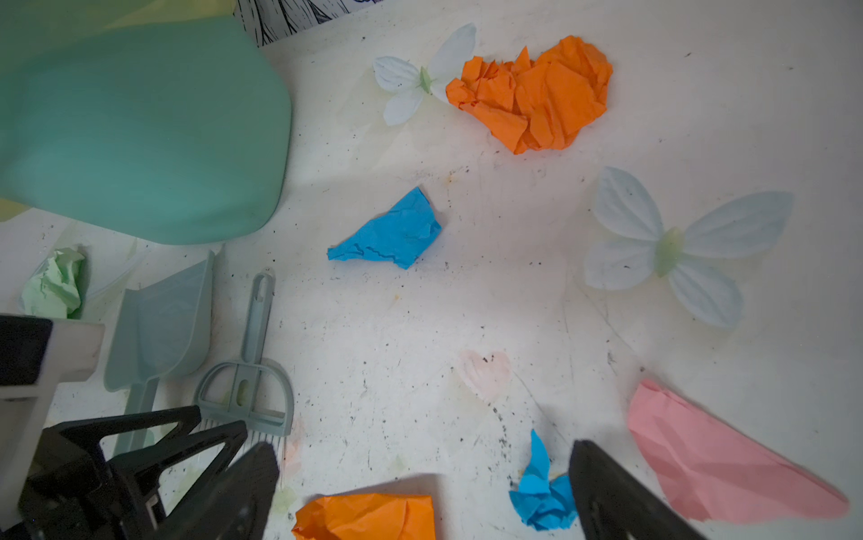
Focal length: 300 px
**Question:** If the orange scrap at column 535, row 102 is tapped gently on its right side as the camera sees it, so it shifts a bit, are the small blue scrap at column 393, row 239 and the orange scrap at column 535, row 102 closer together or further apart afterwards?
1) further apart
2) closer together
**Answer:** 2

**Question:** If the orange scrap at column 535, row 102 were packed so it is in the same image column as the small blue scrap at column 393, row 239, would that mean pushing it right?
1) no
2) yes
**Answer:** 1

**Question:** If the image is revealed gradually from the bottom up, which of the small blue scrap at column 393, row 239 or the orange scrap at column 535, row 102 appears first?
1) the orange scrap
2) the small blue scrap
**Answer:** 2

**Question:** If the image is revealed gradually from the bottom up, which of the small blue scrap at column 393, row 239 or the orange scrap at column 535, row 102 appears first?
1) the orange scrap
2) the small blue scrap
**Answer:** 2

